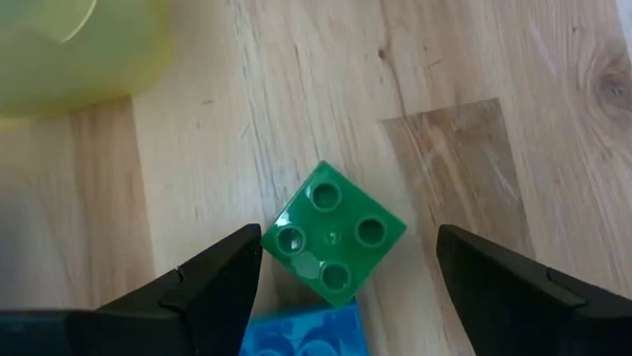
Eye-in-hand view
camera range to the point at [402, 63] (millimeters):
118
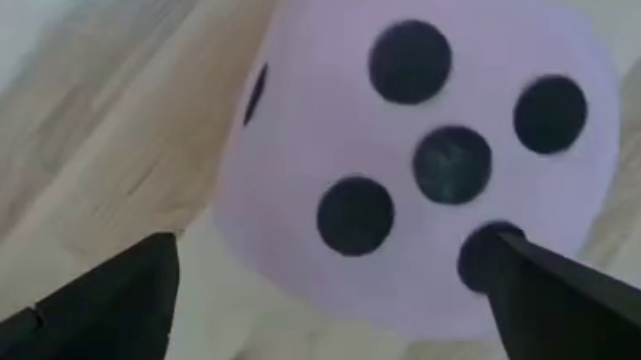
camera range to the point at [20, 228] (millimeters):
179
